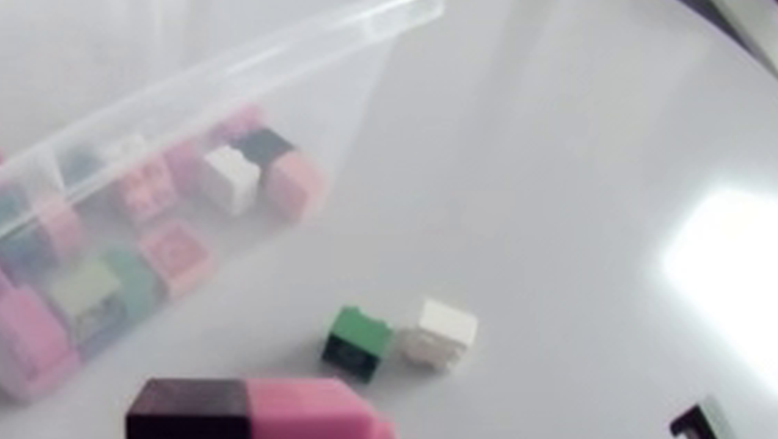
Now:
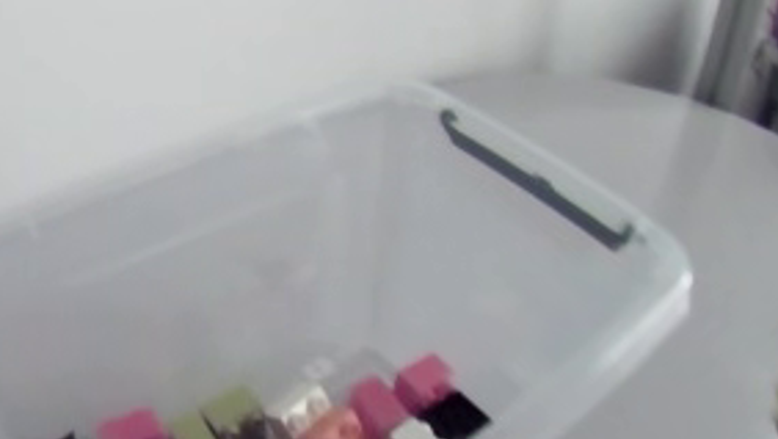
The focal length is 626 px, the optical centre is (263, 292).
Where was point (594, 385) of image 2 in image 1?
[336, 45]
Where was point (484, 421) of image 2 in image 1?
[290, 148]
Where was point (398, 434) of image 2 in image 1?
[212, 157]
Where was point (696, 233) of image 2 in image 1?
[525, 34]
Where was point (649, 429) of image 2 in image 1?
[460, 178]
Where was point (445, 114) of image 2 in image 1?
out of view
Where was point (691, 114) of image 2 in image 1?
out of view
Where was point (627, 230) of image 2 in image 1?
out of view
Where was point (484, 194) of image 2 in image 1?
out of view
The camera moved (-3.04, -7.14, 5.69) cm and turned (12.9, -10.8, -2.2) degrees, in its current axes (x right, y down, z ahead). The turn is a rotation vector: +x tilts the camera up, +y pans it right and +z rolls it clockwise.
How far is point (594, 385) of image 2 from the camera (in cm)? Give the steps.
Match in image 1: (336, 45)
Lens distortion: too large to triangulate
Depth ≈ 17.9 cm
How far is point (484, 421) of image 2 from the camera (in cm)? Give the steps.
Match in image 1: (290, 148)
Lens distortion: too large to triangulate
Depth ≈ 33.3 cm
